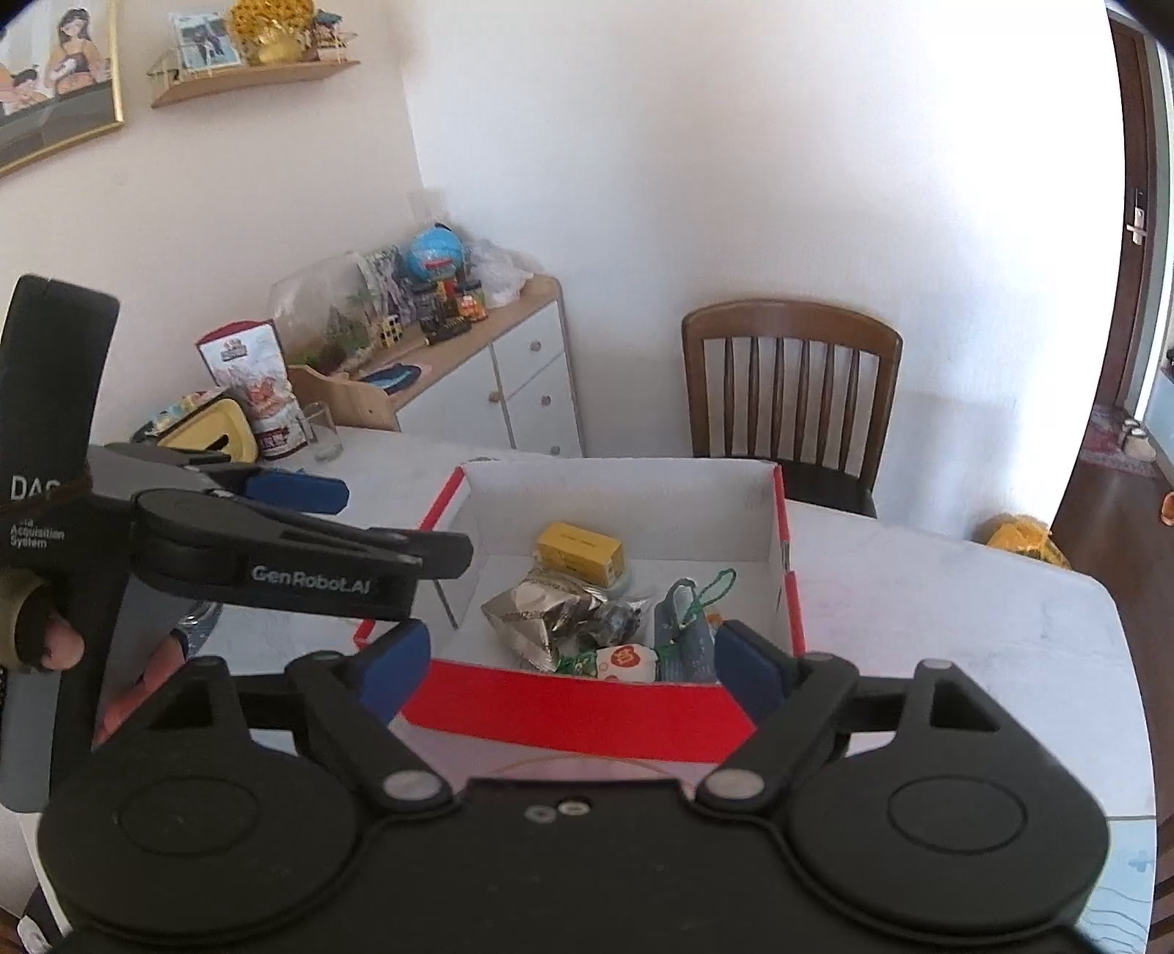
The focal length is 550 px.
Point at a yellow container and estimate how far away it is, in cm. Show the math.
Pixel: (577, 551)
Edge pixels: (538, 538), (625, 568)
Span in the image = √((625 − 538)² + (568 − 538)²) = 92 px
Physical span ≈ 7.9 cm
Distance from the camera = focal length × physical span / span in the image = 550 × 7.9 / 92 = 47.2 cm
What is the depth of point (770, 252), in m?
0.982
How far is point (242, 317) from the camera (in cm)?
86.5
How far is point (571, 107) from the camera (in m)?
0.951
